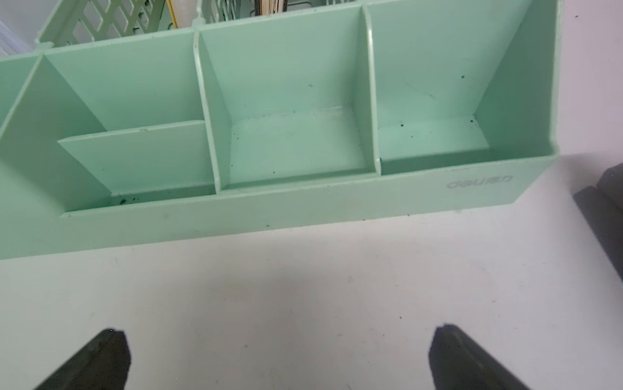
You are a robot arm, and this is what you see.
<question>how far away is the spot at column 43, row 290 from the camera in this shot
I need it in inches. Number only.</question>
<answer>7.2</answer>
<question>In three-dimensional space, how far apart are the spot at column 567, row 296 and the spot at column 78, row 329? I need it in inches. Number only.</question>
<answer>9.8</answer>
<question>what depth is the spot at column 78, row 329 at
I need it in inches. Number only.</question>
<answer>6.8</answer>
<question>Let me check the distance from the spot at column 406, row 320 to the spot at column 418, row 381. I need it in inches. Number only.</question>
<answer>0.9</answer>
